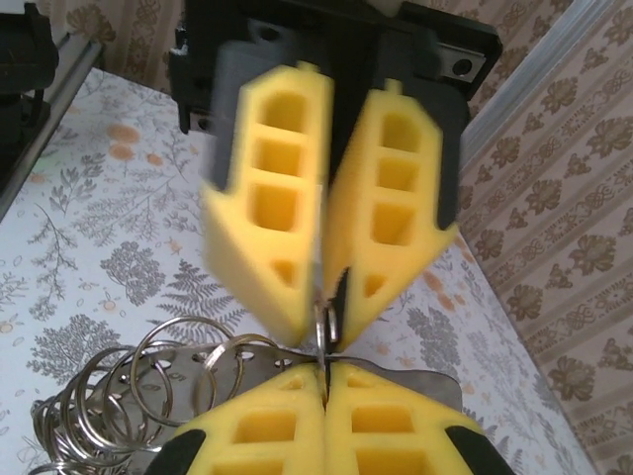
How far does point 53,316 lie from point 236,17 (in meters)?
0.31

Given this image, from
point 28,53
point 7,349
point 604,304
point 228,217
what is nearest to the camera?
point 228,217

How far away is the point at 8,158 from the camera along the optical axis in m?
0.38

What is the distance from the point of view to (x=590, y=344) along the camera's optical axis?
575 mm

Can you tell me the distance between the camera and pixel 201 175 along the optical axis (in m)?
0.52

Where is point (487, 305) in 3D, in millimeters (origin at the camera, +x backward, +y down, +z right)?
(-653, 116, 285)

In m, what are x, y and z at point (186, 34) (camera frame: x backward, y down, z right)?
(-0.107, -0.057, -0.037)

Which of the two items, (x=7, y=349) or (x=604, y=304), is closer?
(x=7, y=349)

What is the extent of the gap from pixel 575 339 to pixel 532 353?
7.5 centimetres

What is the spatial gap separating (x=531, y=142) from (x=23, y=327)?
0.83 meters

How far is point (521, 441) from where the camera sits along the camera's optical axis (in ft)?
1.55

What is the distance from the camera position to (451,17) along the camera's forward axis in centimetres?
11.4

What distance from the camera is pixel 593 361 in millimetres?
567

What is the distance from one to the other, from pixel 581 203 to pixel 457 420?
0.71 metres

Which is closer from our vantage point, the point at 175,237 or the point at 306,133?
the point at 306,133

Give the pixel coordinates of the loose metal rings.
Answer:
(119, 386)

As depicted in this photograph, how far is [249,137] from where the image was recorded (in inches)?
3.36

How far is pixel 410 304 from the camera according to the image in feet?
1.81
